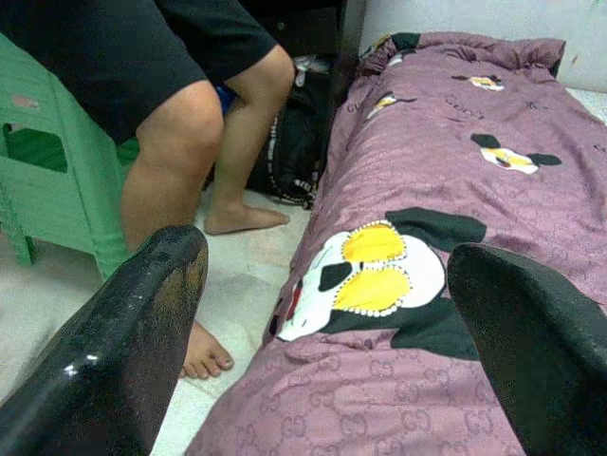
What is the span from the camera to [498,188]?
0.52m

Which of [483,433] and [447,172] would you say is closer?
[483,433]

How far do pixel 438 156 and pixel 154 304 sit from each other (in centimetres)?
59.8

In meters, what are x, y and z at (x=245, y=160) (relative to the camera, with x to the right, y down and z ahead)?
(-0.145, -0.161, 0.930)

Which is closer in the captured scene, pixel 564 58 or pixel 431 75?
pixel 431 75

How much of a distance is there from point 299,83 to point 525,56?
68.3cm

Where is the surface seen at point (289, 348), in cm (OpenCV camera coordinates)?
(-1.2, 9.3, 29.9)

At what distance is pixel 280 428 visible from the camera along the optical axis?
23.4 centimetres

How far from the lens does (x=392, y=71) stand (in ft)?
3.57

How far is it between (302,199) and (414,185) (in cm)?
73.8

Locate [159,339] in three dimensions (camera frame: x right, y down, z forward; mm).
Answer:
(-27, 21, 71)

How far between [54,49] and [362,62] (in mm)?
1017

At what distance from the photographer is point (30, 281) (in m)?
0.89

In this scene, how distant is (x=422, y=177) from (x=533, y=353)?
0.49 m

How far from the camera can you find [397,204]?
474 mm

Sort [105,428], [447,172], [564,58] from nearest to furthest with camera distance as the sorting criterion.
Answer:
[105,428] → [447,172] → [564,58]

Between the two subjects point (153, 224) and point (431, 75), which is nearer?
point (153, 224)

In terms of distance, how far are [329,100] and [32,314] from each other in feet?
2.99

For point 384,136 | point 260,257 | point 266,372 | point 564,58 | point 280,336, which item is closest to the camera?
point 266,372

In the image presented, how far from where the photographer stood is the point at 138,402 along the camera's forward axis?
0.07 meters

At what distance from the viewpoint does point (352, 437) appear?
21.4 centimetres

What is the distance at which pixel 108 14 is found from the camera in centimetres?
51.2

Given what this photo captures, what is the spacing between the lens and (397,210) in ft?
1.52
